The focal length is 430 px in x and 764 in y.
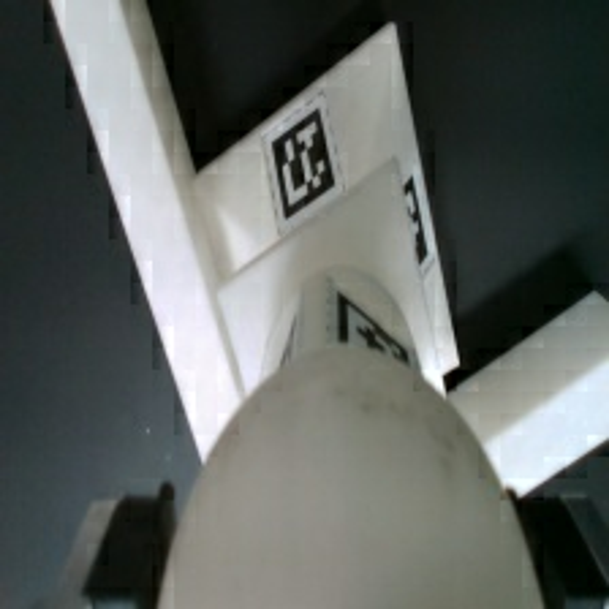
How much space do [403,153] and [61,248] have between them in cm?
14.5

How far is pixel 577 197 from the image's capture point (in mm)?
188

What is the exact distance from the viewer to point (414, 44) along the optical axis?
17.3cm

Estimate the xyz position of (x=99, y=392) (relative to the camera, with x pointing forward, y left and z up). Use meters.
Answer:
(0.196, 0.096, -0.024)

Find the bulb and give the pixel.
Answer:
(341,490)

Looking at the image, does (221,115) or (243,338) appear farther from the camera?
(221,115)

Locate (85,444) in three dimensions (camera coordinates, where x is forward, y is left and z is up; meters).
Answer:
(0.201, 0.104, -0.038)

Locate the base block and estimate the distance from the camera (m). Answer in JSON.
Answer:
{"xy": [314, 191], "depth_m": 0.169}

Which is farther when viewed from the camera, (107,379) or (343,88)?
(107,379)

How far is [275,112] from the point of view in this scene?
175 millimetres

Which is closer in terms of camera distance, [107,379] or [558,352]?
[558,352]

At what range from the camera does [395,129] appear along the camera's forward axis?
0.568 feet

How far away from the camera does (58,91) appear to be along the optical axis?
0.171 m

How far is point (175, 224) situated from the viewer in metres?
0.154

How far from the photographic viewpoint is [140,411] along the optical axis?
0.199 meters

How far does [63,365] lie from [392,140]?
15.4 cm

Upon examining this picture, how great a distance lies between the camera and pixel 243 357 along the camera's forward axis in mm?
134

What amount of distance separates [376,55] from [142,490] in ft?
0.506

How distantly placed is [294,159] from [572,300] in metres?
0.132
